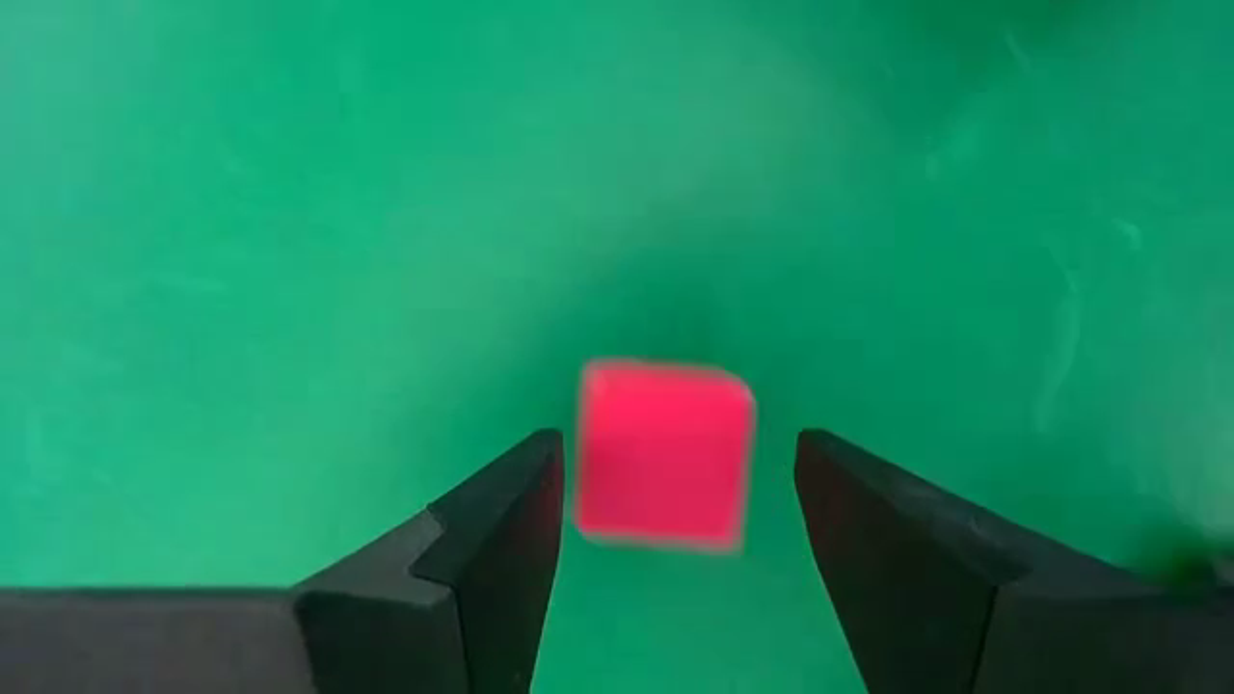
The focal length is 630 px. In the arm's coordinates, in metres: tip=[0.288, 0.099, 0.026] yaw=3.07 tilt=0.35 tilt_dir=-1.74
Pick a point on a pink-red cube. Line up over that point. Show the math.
Pink-red cube: pixel (660, 453)
Spot straight below the gripper: (664, 439)
Gap right in the image ≈ -0.001 m
Gap up in the image ≈ -0.003 m
Image right, in the arm's axes = (cos(yaw), sin(yaw)) = (cos(3.07), sin(3.07)) = (-0.997, 0.072)
Image up, in the arm's axes = (-sin(yaw), cos(yaw)) = (-0.072, -0.997)
Move = gap right × image right + gap up × image up = -0.001 × (-0.997, 0.072) + (-0.003) × (-0.072, -0.997) = (0.001, 0.003) m
Goal = tip + move = (0.288, 0.099) + (0.001, 0.003) = (0.289, 0.102) m
Distance to move = √(0.001² + 0.003²) = 0.003 m
Lined up before the move (within 0.02 m)? 0.003 < 0.02, so yes
